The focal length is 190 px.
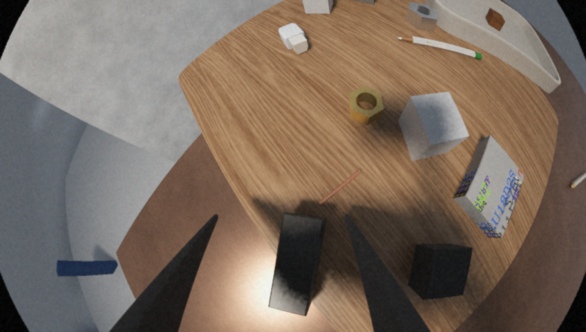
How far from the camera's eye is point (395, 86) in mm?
148

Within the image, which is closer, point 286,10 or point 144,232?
point 144,232

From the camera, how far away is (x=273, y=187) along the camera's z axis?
0.150m

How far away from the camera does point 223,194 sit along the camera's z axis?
0.522 feet

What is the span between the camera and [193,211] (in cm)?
16.2

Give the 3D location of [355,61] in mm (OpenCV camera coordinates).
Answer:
(61, -103, 164)

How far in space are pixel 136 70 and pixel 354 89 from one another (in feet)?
1.571

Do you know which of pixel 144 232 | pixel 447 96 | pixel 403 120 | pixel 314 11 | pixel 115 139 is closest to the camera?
pixel 447 96

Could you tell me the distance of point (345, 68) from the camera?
0.164 meters

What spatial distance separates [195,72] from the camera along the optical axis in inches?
8.52

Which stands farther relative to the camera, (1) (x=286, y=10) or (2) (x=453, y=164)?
(1) (x=286, y=10)

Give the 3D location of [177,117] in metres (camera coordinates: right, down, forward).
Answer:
(-0.350, -0.147, 0.501)

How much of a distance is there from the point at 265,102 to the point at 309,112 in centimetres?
4.5

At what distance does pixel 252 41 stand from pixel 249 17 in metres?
0.343

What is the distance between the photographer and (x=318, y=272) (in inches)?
4.93

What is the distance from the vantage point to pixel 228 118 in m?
0.179

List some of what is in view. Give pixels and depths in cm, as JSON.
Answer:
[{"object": "block", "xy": [296, 263], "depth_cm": 10.7}, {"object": "plug", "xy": [294, 38], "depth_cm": 17.0}, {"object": "pencil", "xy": [442, 46], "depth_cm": 14.1}, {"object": "nut", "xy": [368, 98], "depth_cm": 14.5}, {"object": "box", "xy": [490, 188], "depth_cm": 9.0}]

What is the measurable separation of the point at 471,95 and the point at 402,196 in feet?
0.448
